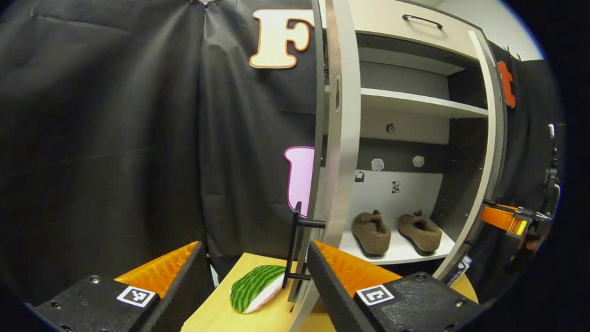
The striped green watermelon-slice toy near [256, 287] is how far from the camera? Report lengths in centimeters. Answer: 52.9 cm from the camera.
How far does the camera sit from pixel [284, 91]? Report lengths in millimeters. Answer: 658 mm from the camera.
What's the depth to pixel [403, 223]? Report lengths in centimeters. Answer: 58.0 cm or so.
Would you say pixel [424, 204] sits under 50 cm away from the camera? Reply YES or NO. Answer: NO
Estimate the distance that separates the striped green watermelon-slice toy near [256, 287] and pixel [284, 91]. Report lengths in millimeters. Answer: Roughly 723 mm in a straight line.
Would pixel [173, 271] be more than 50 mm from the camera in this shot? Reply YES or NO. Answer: YES
